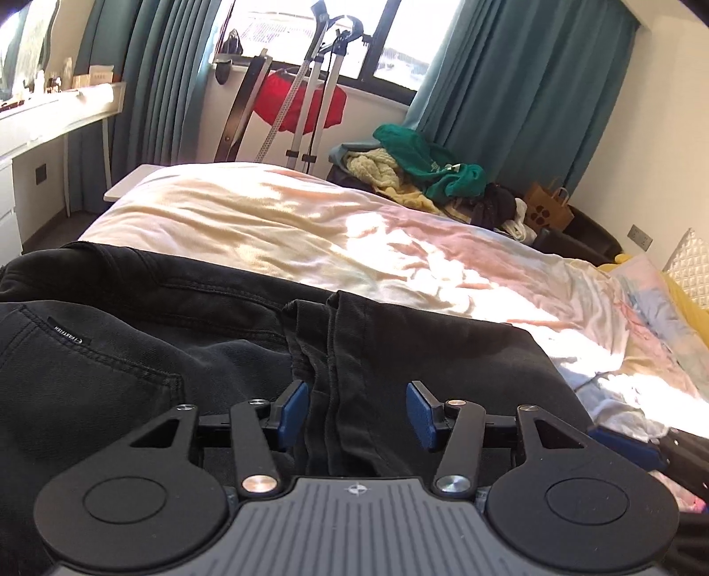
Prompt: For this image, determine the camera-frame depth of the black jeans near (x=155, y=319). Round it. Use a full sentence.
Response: By my estimate, the black jeans near (x=155, y=319) are 23 centimetres from the camera.

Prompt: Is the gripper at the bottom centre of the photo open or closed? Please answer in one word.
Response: Open

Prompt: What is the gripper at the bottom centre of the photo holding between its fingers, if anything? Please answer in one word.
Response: Nothing

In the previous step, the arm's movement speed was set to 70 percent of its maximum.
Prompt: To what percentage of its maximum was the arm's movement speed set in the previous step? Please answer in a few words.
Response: 70 percent of maximum

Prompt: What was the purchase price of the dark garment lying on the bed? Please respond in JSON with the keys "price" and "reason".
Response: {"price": null, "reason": "The purchase price cannot be determined from the photo."}

